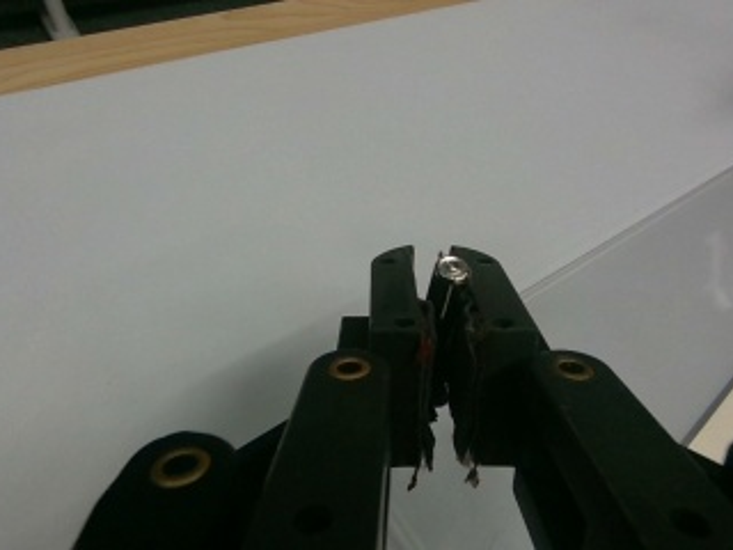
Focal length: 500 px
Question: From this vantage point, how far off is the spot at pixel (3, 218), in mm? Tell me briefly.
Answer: Maybe 166 millimetres.

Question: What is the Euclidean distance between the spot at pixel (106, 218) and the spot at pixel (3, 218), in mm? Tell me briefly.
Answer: Approximately 32 millimetres.

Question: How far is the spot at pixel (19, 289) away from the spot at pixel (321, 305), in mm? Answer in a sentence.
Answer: I'd say 90 millimetres.

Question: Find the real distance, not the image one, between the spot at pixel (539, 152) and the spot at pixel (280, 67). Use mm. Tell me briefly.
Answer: ~130 millimetres

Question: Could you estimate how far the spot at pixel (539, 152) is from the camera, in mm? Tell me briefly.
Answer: Roughly 220 millimetres.

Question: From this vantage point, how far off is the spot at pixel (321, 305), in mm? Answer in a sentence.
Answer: It's roughly 157 millimetres from the lens.

